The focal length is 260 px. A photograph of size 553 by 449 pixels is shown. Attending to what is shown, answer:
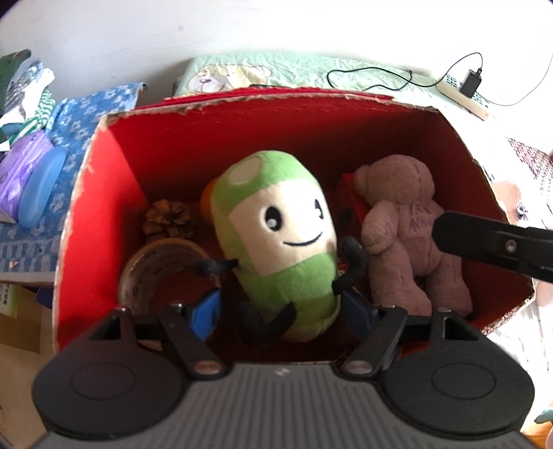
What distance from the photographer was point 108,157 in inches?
5.97

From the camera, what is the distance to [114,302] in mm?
145

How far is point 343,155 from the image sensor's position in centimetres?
23.0

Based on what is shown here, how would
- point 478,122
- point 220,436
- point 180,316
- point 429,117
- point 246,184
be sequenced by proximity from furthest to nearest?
1. point 478,122
2. point 429,117
3. point 246,184
4. point 180,316
5. point 220,436

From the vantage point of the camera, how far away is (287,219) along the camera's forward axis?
5.06 inches

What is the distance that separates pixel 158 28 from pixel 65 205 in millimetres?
400

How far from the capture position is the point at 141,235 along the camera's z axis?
0.211 m

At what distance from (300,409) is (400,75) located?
654 millimetres

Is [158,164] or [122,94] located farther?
[122,94]

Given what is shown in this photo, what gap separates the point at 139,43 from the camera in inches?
14.78

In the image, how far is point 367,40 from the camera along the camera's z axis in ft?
1.458

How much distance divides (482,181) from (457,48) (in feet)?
1.931

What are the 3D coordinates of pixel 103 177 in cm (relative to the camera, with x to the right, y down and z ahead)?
(-12.7, -3.6, 14.4)

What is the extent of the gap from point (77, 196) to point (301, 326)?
0.151 meters

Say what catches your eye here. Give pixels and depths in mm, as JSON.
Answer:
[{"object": "pale pink teddy bear", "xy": [411, 242], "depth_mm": 173}, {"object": "red cardboard box", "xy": [86, 207], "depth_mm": 121}, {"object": "pine cone", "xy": [168, 218], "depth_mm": 207}]

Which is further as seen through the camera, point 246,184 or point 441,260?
point 441,260

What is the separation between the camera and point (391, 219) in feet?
0.583

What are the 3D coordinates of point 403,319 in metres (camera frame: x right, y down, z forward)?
(0.044, 0.034, 0.085)
